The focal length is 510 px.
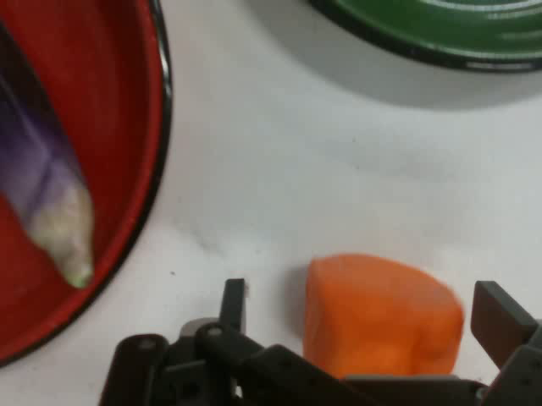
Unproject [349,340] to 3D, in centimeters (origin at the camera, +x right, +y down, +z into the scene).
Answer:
(2.6, 4.6, 17.1)

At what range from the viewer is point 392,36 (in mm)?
198

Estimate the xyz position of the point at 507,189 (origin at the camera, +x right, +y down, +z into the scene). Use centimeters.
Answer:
(10.3, -0.5, 22.6)

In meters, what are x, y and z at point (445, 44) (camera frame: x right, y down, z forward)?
(0.068, -0.062, 0.202)

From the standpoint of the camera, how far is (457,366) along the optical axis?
0.769 feet

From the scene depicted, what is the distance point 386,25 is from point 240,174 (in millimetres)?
88

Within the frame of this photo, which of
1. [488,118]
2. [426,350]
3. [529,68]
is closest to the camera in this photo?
[426,350]

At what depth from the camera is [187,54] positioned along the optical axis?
232 millimetres

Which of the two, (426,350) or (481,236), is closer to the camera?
(426,350)

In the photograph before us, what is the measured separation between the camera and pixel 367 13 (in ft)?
0.661

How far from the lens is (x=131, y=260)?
24.0 centimetres

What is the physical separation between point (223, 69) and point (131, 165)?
2.35 inches

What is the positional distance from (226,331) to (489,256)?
0.147 m

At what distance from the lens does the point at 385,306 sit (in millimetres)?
176

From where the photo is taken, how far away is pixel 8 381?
0.814 feet

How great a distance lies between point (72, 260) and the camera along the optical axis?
21.4 centimetres

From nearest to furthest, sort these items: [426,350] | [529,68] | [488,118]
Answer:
[426,350]
[529,68]
[488,118]

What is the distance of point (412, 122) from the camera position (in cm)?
22.7

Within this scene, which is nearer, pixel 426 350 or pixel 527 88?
pixel 426 350

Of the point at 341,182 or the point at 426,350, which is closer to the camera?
the point at 426,350

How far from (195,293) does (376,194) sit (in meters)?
0.095

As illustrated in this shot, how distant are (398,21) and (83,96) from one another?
0.138m

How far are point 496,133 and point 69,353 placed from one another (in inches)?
8.67
